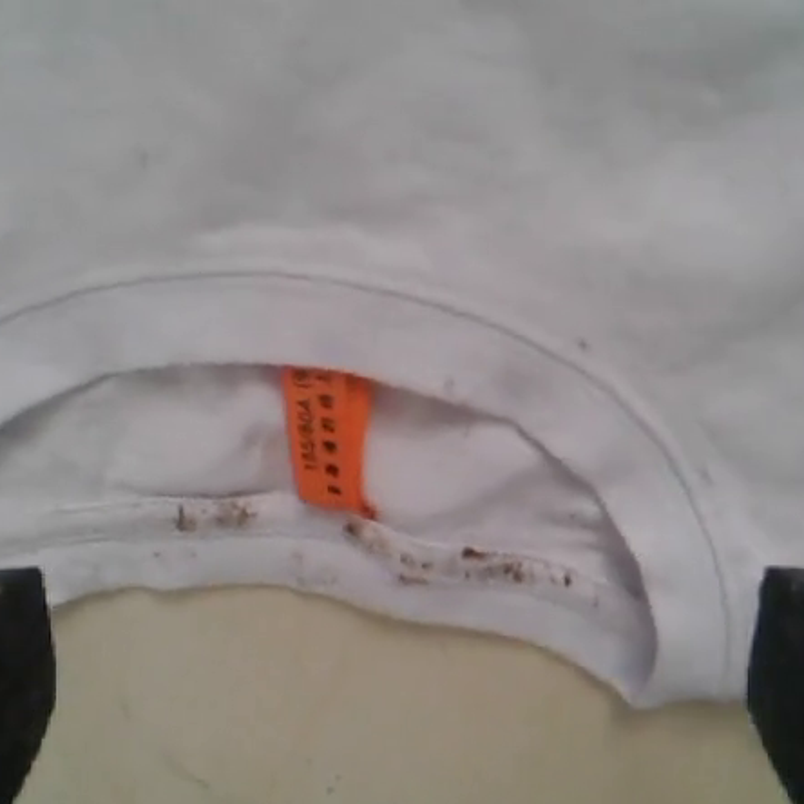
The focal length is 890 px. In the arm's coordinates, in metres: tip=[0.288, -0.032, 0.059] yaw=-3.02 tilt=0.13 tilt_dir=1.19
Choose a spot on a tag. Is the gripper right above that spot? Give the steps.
Tag: at (330, 440)
Spot straight below the gripper: (426, 389)
Offset right in the image ≈ -0.020 m
Offset up in the image ≈ -0.011 m
Image right, in the arm's axes = (cos(yaw), sin(yaw)) = (cos(-3.02), sin(-3.02)) = (-0.993, -0.121)
Image up, in the arm's axes = (-sin(yaw), cos(yaw)) = (0.121, -0.993)
Move = offset right × image right + offset up × image up = -0.020 × (-0.993, -0.121) + (-0.011) × (0.121, -0.993) = (0.019, 0.013) m
Target = tip + move = (0.288, -0.032) + (0.019, 0.013) = (0.307, -0.019) m
Distance to move = √(0.019² + 0.013²) = 0.023 m
Lined up (within 0.02 m)? 0.023 ≥ 0.02, so no
